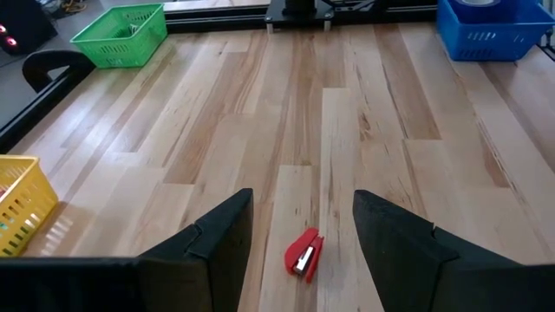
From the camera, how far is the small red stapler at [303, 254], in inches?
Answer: About 8.8in from the camera.
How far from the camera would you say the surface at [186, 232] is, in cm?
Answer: Roughly 7.0cm from the viewpoint.
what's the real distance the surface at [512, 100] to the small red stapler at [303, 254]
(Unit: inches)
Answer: About 13.2in apart.
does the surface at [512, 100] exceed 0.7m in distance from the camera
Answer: Nope
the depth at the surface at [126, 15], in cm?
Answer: 55.6cm from the camera.
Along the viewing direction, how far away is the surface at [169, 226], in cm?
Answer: About 26.9cm from the camera.
